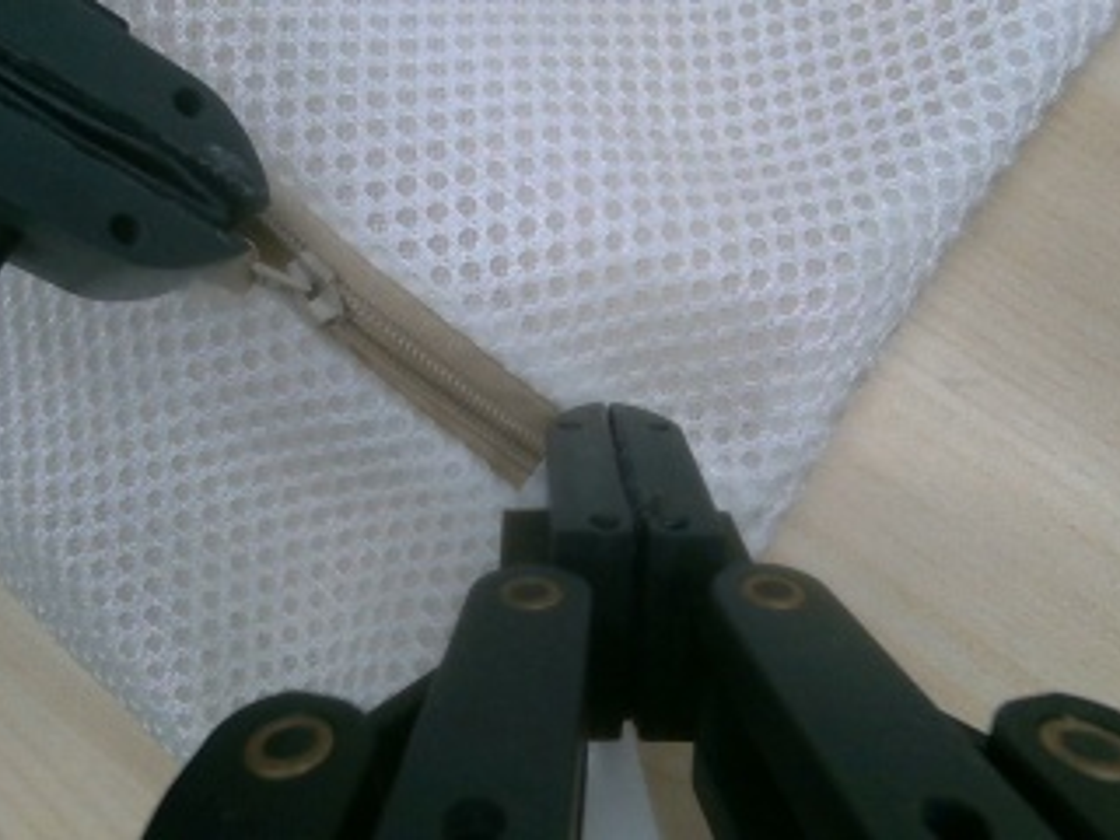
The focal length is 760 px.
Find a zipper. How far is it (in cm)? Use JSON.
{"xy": [309, 267], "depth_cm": 11.1}
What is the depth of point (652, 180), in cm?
11.3
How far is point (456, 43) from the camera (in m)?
0.118
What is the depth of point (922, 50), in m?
0.111
